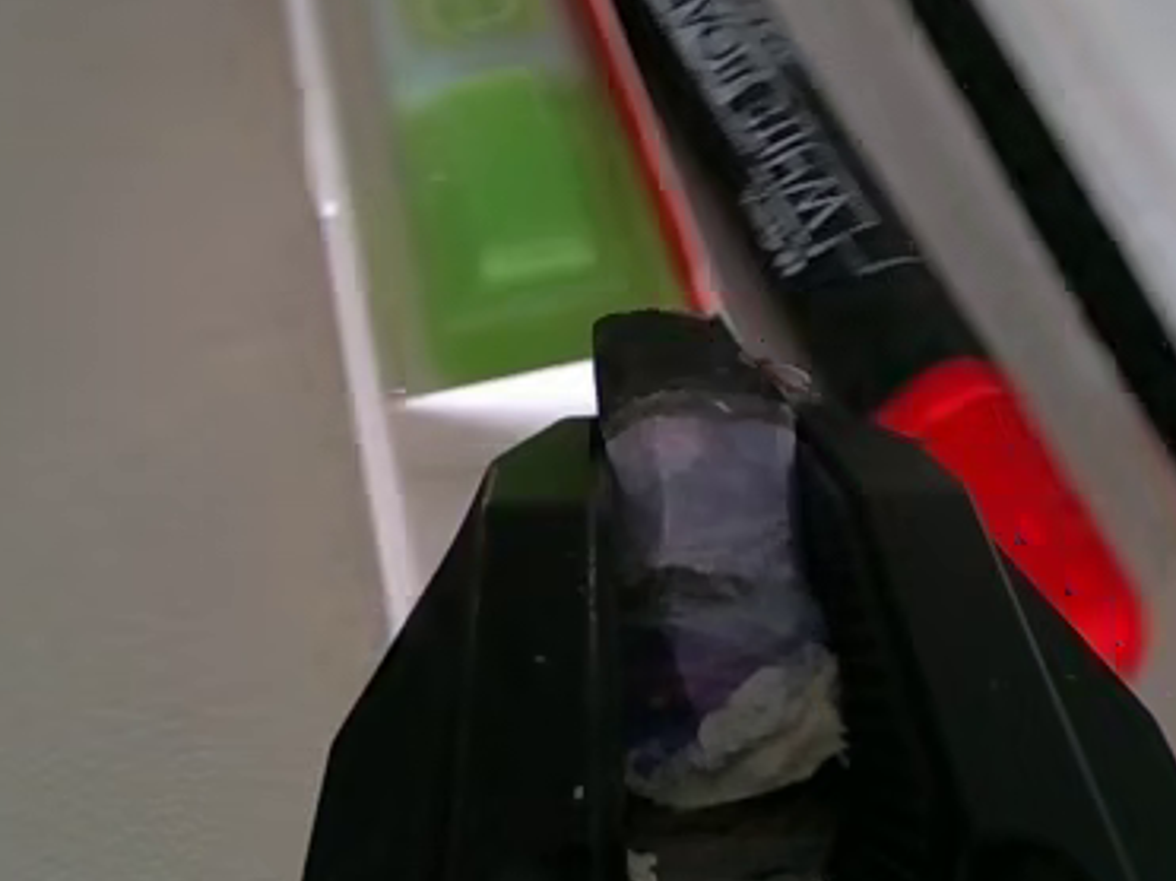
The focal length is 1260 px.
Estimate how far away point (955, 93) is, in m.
0.167
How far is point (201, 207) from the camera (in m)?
0.168
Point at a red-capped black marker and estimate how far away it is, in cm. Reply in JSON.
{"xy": [879, 324], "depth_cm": 13.3}
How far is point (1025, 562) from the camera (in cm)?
12.0
